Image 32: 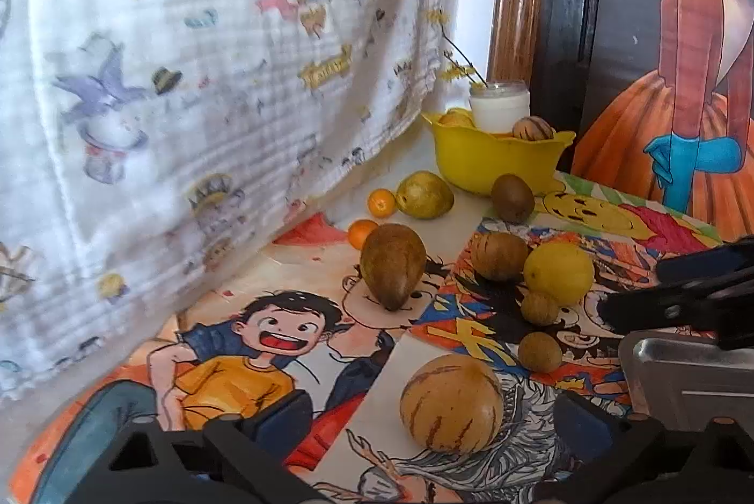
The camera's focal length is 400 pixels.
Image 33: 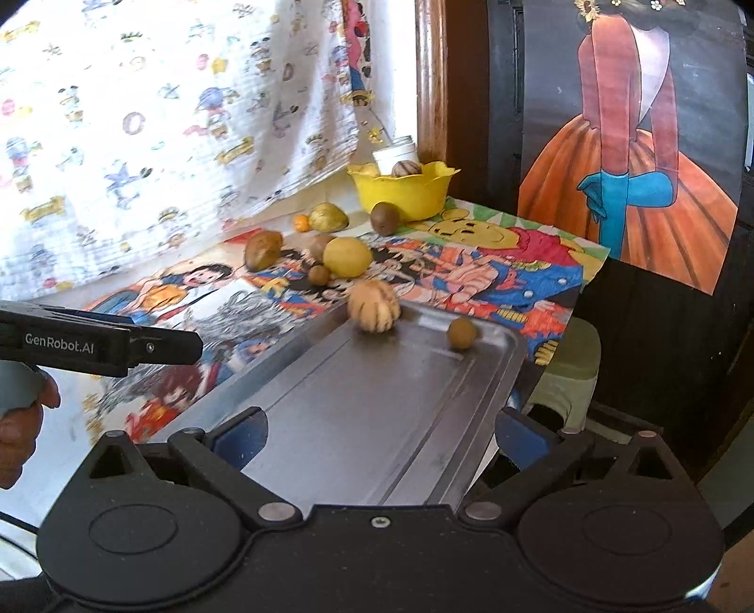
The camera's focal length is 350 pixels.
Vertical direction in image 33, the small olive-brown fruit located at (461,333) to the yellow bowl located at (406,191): up.
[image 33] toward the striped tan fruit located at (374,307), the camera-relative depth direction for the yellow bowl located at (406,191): closer
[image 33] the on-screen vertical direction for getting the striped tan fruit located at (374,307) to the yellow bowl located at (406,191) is up
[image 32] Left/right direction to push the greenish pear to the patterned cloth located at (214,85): left.
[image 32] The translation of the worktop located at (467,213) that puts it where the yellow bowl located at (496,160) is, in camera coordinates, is 4 cm to the right, 7 cm up and 1 cm back.
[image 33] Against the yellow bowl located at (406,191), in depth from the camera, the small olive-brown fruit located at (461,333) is closer.
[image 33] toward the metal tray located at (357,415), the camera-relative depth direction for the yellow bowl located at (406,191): closer
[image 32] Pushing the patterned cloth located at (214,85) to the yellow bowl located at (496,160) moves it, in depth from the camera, farther
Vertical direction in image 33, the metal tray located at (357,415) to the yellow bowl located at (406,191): up.
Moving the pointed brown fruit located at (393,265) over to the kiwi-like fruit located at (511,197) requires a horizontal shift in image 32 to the right.
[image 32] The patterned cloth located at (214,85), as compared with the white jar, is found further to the left in the image.
